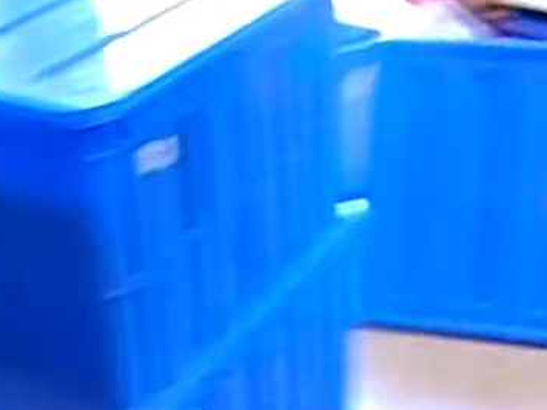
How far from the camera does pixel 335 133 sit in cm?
149.5

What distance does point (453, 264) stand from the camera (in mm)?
2029

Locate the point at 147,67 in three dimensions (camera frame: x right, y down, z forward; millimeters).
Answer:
(-149, -162, 1287)

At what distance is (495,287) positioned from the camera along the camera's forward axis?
2.057 meters

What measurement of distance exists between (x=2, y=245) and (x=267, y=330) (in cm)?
39.2

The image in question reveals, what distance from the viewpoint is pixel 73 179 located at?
122.6 cm

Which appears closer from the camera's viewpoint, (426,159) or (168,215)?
(168,215)

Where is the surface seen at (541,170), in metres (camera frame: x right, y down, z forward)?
(0.500, -0.065, 2.086)

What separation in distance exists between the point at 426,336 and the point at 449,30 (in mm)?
559

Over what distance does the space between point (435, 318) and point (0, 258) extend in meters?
0.979

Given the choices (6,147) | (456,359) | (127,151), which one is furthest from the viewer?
(456,359)

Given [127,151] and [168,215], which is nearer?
[127,151]

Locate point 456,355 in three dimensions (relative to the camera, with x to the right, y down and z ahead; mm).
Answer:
(328, 269, 2005)

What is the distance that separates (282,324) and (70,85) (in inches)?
21.24

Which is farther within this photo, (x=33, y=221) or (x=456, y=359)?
(x=456, y=359)

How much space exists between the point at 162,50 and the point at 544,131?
99.9 cm

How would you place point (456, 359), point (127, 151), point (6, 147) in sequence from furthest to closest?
point (456, 359) → point (6, 147) → point (127, 151)

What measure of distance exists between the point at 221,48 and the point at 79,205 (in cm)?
26.5

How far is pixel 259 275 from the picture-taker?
55.87 inches

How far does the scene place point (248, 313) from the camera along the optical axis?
1435 millimetres

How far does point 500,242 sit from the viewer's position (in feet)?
6.775

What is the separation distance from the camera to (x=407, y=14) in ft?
7.684

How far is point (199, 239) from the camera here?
128.8 cm
